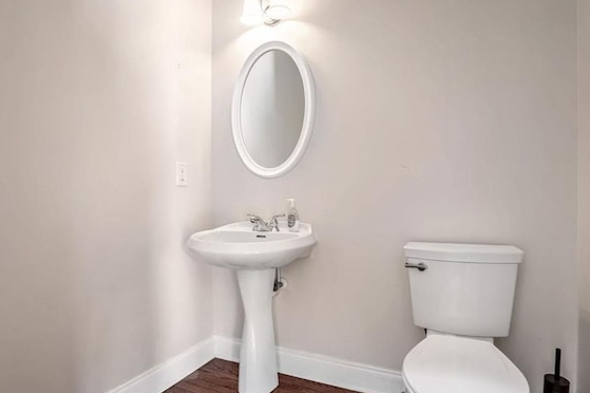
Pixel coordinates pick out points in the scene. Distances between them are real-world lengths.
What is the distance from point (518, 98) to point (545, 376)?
1.08 metres

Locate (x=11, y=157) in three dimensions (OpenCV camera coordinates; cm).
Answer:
(-92, -13, 114)

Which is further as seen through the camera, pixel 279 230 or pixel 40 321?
pixel 279 230

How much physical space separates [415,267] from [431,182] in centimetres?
40

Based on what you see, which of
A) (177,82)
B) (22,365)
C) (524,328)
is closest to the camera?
(22,365)

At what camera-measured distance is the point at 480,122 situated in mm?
1488

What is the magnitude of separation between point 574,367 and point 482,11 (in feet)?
4.98

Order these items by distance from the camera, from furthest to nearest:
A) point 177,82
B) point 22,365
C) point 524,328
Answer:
point 177,82 > point 524,328 > point 22,365

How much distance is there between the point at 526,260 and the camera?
4.69ft

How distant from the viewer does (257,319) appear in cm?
167

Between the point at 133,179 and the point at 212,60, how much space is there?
90cm

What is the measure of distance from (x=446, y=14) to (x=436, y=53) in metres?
0.17

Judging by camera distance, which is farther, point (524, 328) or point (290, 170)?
point (290, 170)

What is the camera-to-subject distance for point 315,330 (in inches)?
70.8

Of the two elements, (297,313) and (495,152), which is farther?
(297,313)

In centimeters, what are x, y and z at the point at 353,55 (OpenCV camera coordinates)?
(29, -69, 171)

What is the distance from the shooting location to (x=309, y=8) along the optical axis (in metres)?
1.81

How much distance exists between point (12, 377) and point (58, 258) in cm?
40

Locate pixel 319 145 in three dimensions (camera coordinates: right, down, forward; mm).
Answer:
(125, -263, 1782)

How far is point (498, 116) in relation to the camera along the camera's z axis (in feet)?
4.80

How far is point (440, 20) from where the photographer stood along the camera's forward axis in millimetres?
1551

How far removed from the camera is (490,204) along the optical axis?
1471 mm

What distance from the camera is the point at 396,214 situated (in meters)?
1.62
